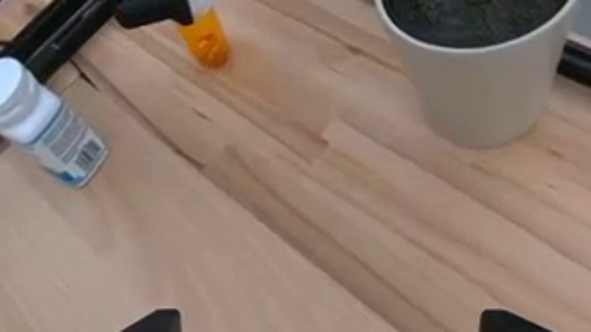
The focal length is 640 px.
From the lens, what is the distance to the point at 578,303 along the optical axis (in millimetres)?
433

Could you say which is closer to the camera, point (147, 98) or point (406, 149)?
point (406, 149)

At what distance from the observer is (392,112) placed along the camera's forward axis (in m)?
0.562

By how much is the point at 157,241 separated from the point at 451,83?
220 mm

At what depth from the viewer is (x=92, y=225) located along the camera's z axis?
1.303 feet

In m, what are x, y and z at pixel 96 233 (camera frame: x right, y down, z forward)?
(-0.125, 0.043, 0.393)

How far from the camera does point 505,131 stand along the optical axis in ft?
1.623

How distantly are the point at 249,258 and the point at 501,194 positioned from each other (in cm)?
23.3

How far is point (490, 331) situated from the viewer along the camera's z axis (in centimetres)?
10.2

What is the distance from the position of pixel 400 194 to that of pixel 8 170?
0.297m

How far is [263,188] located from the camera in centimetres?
55.9

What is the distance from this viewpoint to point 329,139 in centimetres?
56.6

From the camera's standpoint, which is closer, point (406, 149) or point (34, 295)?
point (34, 295)

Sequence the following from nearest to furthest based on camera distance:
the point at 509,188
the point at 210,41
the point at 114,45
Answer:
the point at 509,188
the point at 210,41
the point at 114,45

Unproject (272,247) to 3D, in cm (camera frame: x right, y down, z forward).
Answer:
(-1.3, 4.5, 35.0)

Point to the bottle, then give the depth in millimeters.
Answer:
(208, 43), 628 millimeters

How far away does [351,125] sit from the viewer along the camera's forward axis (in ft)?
1.860

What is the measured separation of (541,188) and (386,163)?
0.122 meters
